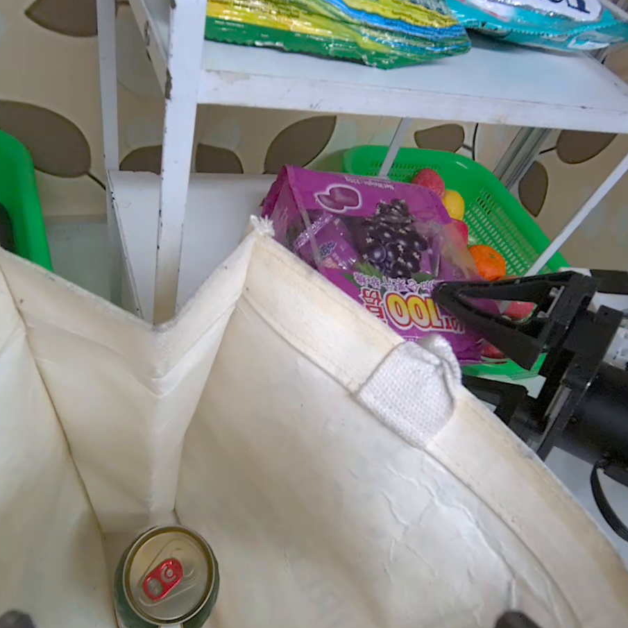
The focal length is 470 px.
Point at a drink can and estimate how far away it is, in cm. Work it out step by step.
Pixel: (167, 575)
Opposite edges: (115, 572), (210, 611)
Size in the image = sqrt((210 - 115)^2 + (611 - 572)^2) = 103 px
True size ≈ 6.0 cm
Distance = focal length * true size / size in the image = 470 * 6.0 / 103 = 27.4 cm
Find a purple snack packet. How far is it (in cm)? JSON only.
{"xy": [371, 231], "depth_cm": 34.0}
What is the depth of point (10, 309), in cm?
16.4
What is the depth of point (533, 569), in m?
0.21
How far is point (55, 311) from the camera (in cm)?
16.4
